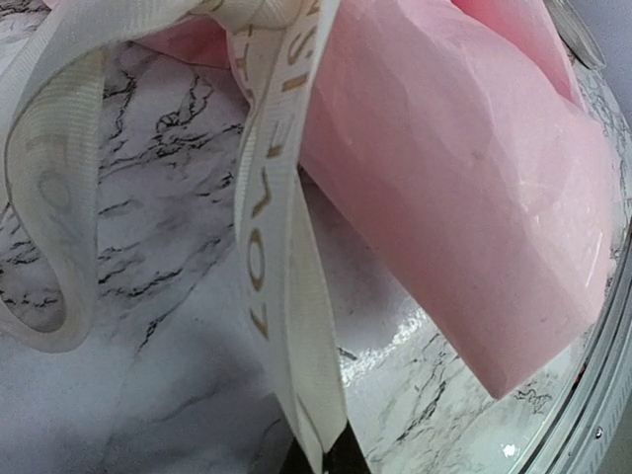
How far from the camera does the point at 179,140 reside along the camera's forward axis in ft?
0.32

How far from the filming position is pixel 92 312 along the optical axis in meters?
0.08

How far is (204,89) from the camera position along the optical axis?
0.343ft

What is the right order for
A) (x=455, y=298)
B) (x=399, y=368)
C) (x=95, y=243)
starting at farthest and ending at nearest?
1. (x=399, y=368)
2. (x=95, y=243)
3. (x=455, y=298)

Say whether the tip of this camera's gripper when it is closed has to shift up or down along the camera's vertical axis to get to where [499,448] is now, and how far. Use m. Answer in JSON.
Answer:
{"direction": "down", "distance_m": 0.046}

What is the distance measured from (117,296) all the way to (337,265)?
69 mm

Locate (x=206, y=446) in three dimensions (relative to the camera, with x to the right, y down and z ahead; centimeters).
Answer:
(-3.4, 5.9, 8.1)

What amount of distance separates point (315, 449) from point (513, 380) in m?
0.05

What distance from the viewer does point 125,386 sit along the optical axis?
76 mm

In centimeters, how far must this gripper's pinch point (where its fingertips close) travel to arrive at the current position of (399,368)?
3.3

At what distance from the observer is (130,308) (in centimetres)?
8.2

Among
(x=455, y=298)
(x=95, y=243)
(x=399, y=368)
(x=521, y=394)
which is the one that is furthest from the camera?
(x=521, y=394)

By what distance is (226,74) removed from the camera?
10.9 cm

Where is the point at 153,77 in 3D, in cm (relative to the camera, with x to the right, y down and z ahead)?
(-6.0, -5.9, 9.7)

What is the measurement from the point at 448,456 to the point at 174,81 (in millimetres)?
179

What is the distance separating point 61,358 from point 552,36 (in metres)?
0.16

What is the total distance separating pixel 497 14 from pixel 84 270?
0.13m

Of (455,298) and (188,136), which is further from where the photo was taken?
(188,136)

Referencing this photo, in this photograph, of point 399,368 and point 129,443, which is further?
point 399,368

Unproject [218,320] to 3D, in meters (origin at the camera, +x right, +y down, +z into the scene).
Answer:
(-0.030, 0.022, 0.091)

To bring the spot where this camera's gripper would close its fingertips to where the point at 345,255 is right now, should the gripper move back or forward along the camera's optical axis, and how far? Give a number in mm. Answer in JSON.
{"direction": "forward", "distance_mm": 19}

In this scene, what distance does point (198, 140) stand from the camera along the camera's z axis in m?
0.10

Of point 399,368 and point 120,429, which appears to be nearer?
point 120,429

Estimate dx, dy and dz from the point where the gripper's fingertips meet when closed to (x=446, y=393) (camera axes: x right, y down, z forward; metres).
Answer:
(0.048, 0.006, 0.024)

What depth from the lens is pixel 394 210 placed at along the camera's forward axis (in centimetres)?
6.4

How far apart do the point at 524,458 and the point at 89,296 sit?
21.0cm

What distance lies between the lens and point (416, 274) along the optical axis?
67 millimetres
